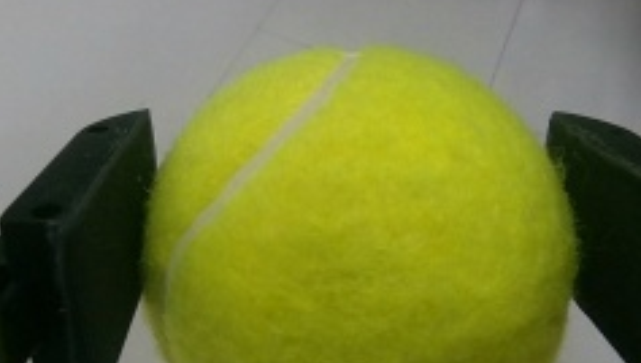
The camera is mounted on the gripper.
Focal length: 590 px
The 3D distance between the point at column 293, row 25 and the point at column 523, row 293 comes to 178 mm.
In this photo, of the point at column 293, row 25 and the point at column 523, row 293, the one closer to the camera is the point at column 523, row 293.
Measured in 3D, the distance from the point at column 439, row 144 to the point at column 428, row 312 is 23 mm.
